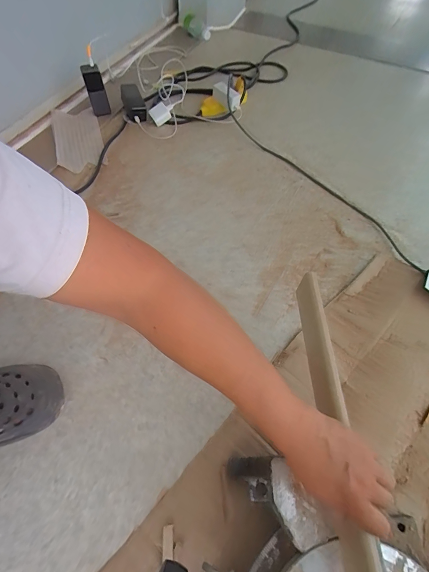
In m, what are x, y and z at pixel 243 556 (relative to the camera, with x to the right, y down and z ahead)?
(0.040, 0.369, 0.418)

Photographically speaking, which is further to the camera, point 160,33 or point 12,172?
point 160,33

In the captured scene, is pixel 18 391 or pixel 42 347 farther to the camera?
pixel 42 347

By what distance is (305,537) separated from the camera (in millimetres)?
389

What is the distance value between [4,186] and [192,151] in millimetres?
789

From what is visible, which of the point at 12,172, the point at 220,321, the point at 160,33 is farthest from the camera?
the point at 160,33

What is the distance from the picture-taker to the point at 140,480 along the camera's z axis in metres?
0.483

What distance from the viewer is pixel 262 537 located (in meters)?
0.428

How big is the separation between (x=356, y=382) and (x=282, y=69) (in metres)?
1.136

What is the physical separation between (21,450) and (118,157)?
742mm

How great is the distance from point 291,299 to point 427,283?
270 millimetres

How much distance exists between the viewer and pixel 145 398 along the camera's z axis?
21.54 inches

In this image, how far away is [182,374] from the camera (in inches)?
22.81

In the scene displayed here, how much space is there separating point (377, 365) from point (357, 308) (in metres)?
0.121

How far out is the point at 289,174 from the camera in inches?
34.14

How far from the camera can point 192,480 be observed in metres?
0.487

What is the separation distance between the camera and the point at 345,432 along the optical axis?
1.188ft

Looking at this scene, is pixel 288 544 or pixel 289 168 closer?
pixel 288 544

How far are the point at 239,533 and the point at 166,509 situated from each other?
11.2cm

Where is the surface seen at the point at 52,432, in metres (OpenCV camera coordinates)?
(-0.269, 0.244, 0.509)

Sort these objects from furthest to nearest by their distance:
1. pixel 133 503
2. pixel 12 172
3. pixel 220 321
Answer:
1. pixel 133 503
2. pixel 220 321
3. pixel 12 172

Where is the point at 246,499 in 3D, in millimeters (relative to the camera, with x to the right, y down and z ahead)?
(48, 322, 461)

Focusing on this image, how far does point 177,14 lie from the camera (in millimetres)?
1267
